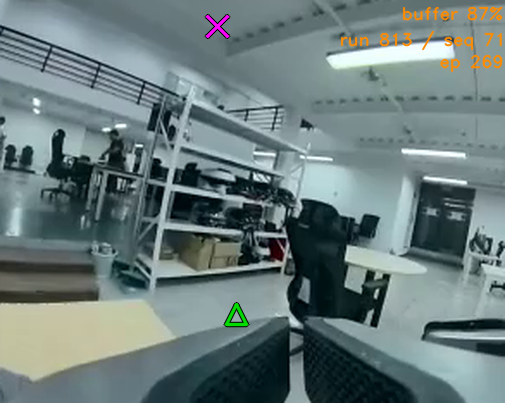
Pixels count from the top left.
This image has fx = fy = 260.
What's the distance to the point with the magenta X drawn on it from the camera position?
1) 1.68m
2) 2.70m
2
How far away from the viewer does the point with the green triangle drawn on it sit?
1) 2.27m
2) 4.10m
1
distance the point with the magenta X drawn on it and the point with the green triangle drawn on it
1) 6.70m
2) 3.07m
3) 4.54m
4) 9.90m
2
